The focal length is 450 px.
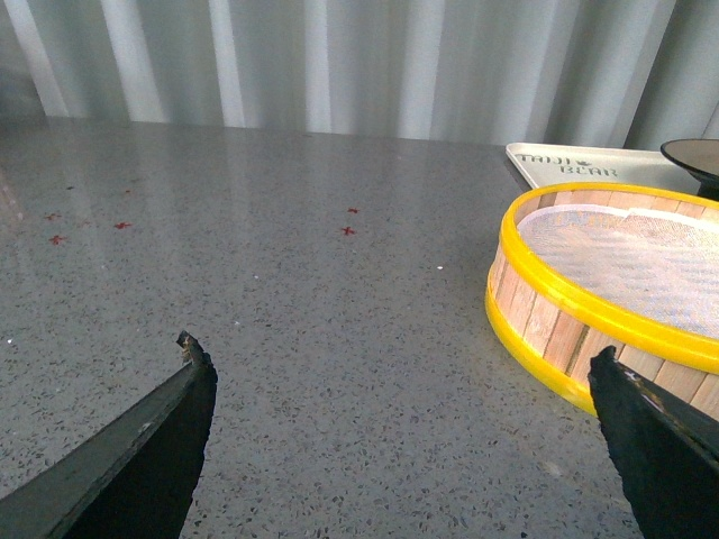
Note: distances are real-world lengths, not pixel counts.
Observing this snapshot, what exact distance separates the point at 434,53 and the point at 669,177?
36.9 cm

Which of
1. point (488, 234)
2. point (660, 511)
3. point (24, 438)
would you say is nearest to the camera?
point (660, 511)

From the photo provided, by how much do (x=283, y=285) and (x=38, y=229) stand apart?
9.53 inches

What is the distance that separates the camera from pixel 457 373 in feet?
0.877

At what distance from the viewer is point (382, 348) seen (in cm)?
28.3

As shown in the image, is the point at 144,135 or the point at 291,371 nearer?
the point at 291,371

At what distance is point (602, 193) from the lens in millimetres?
373

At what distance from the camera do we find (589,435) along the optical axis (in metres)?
0.232

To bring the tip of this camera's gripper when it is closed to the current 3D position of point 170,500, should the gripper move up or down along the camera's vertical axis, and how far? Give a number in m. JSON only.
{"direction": "down", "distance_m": 0.019}

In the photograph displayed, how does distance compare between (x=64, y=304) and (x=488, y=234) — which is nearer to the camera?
(x=64, y=304)

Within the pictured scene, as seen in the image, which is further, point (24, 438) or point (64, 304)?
point (64, 304)

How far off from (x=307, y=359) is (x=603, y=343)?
0.162m

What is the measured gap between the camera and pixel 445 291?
343 mm

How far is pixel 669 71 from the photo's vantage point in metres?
0.646

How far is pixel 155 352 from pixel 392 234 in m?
0.234

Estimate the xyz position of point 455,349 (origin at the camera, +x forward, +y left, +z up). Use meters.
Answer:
(0.285, -0.061, -0.047)

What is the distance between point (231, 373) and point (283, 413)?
44mm

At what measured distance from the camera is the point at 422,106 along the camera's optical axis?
674 mm

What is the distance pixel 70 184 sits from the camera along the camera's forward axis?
0.491 meters

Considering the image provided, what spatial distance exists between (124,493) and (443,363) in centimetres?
22.5

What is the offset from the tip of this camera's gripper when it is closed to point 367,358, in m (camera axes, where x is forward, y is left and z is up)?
(0.172, 0.003, -0.029)

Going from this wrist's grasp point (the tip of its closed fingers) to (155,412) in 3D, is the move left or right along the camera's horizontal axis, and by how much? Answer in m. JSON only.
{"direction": "left", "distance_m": 0.044}

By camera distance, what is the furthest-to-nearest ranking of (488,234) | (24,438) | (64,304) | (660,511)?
(488,234)
(64,304)
(24,438)
(660,511)

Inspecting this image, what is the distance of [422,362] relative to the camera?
0.274 m

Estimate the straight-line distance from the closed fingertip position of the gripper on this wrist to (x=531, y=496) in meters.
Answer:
0.144

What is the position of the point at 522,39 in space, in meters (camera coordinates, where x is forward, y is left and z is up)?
(0.620, -0.229, 0.330)

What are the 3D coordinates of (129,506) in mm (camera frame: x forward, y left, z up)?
(69, 35, -36)
